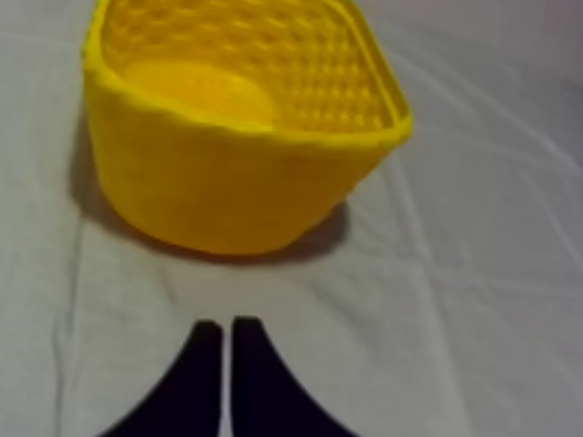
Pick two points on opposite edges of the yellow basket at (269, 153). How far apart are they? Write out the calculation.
Physical size ≈ 15.4 cm
Edge pixels: (84, 62), (390, 149)
Size in the image = √((390 - 84)² + (149 - 62)²) = 318 px
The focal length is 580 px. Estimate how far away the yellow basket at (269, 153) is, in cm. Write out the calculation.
Depth = focal length · physical size / size in the image = 580 · 15.4 / 318 = 28.1 cm
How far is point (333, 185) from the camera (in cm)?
29.4
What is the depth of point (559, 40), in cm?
67.9
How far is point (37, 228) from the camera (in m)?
0.32
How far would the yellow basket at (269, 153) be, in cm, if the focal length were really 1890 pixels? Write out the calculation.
Depth = focal length · physical size / size in the image = 1890 · 15.4 / 318 = 91.5 cm
